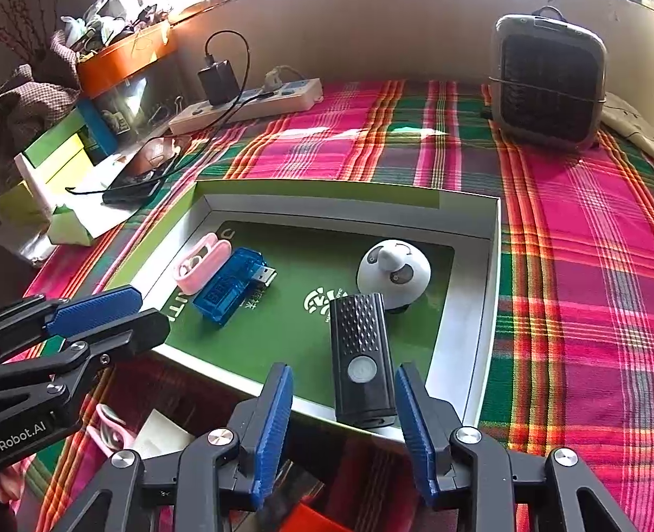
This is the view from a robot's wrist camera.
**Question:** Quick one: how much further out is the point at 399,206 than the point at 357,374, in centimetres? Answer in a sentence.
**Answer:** In this image, the point at 399,206 is behind the point at 357,374 by roughly 7 centimetres.

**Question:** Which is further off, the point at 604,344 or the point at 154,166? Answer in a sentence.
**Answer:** Checking the point at 604,344 against the point at 154,166, the farther from the camera turns out to be the point at 154,166.

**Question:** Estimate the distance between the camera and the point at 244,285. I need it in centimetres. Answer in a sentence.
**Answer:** The depth of the point at 244,285 is 21 centimetres.

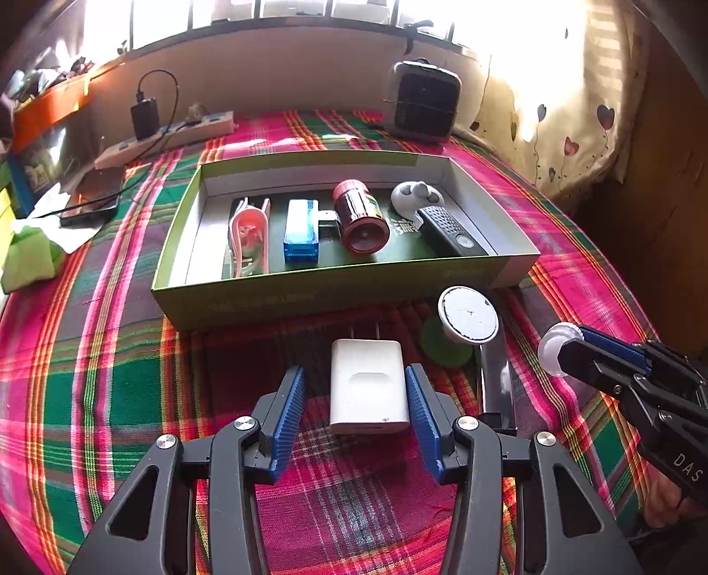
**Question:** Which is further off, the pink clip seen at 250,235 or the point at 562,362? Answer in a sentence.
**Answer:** Checking the pink clip seen at 250,235 against the point at 562,362, the farther from the camera turns out to be the pink clip seen at 250,235.

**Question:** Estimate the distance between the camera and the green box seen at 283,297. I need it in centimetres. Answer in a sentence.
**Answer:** The depth of the green box seen at 283,297 is 13 centimetres.

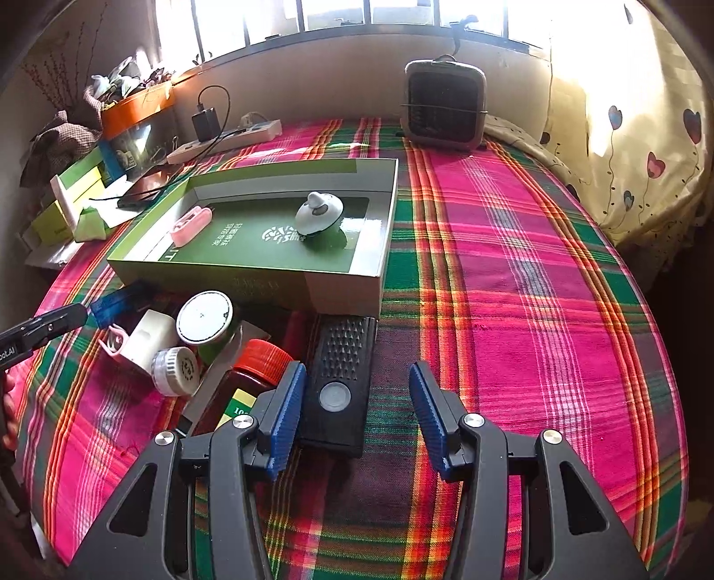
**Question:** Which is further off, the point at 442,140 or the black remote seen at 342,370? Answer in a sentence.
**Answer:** Checking the point at 442,140 against the black remote seen at 342,370, the farther from the camera turns out to be the point at 442,140.

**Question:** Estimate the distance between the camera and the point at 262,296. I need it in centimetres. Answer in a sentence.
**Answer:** The depth of the point at 262,296 is 16 centimetres.

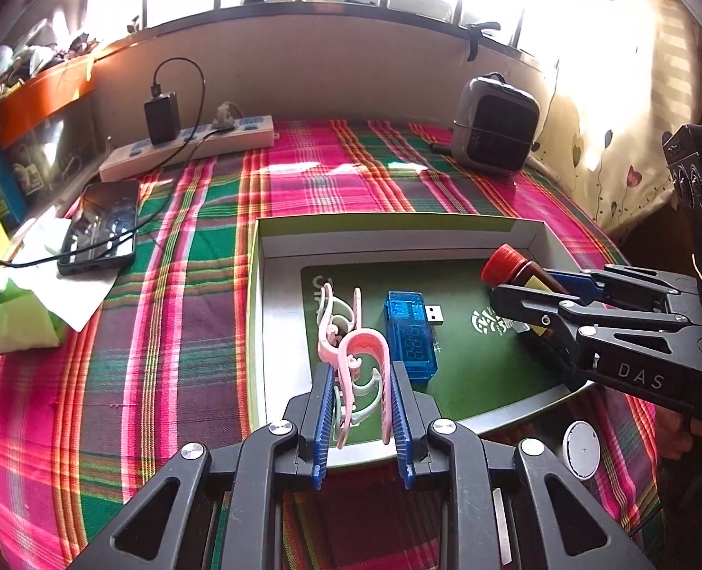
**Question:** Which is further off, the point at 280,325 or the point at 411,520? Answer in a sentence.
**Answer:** Checking the point at 280,325 against the point at 411,520, the farther from the camera turns out to be the point at 280,325.

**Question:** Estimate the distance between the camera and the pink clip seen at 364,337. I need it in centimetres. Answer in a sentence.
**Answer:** The depth of the pink clip seen at 364,337 is 12 centimetres.

